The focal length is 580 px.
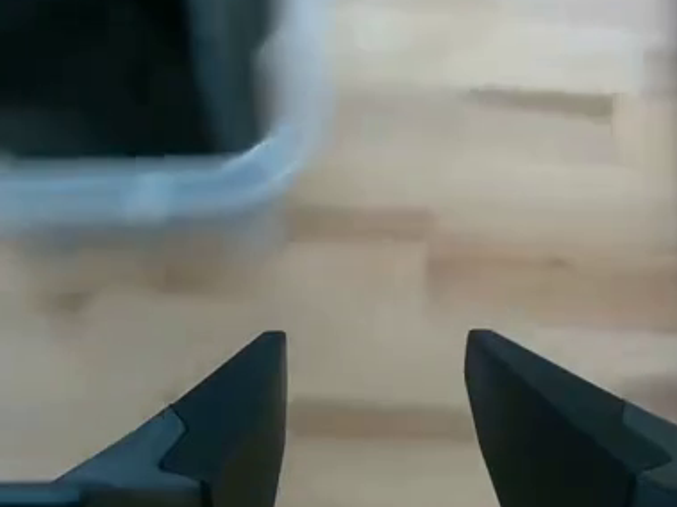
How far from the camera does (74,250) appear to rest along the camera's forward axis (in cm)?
31.1

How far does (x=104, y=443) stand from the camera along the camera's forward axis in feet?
0.932

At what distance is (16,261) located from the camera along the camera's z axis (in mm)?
309

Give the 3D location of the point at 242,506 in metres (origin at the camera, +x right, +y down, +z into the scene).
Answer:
(-0.012, 0.032, 0.073)

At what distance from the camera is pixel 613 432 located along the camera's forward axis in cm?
6.6

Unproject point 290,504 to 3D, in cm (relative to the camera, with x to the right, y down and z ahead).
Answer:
(-2.3, 12.2, 27.8)

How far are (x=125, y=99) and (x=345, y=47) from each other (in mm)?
128

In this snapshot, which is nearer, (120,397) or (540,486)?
(540,486)

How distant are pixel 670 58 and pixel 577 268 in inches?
5.64

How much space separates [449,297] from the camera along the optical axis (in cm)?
30.4

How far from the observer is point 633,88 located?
1.099 feet

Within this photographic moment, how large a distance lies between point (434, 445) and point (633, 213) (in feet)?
0.540

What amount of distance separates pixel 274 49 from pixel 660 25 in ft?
0.751

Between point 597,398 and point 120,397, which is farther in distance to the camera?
point 120,397

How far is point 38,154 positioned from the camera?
315mm

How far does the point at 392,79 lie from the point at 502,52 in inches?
2.65

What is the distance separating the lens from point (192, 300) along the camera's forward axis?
304mm

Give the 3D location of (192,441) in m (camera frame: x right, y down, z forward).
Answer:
(-0.017, 0.022, 0.066)

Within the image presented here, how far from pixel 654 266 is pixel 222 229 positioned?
0.759 feet

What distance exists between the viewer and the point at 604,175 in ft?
1.052

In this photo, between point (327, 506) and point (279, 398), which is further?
point (327, 506)
